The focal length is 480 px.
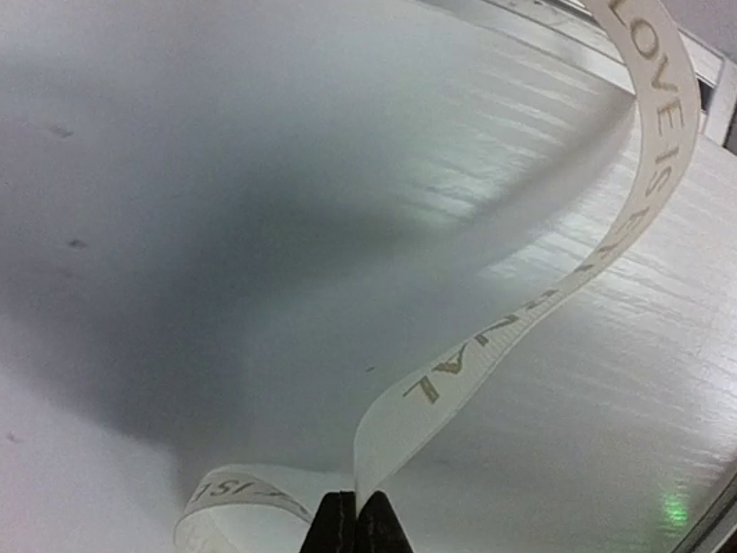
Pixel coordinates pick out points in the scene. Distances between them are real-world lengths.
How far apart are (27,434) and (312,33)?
16.7cm

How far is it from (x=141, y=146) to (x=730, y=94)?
0.17 meters

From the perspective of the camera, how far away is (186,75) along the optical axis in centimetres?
9.9

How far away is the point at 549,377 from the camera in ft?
0.41

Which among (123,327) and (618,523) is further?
(618,523)

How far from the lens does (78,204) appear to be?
11.0 cm

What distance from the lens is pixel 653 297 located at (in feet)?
0.38

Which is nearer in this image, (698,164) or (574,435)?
(698,164)

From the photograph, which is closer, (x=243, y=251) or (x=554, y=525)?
(x=243, y=251)

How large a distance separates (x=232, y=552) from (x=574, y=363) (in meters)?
0.14

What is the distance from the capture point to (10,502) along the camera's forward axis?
0.511 ft

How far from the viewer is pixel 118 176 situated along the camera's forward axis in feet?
0.35

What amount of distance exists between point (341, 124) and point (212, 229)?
40 millimetres

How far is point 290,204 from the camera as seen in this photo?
0.11m

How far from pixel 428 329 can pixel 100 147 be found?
3.78 inches

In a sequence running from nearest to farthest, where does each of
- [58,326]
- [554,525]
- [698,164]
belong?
1. [698,164]
2. [58,326]
3. [554,525]

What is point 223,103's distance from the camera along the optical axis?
0.334ft

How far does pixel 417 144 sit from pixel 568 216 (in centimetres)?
4.1

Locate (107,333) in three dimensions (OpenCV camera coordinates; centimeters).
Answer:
(-7.5, 1.7, 12.3)

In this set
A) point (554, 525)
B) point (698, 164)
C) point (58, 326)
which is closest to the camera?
point (698, 164)

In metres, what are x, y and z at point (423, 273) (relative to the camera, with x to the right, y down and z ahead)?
(0.013, -0.001, 0.114)

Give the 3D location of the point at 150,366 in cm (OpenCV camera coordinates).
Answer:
(-6.3, 2.6, 12.6)

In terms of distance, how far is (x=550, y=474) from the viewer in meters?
0.14
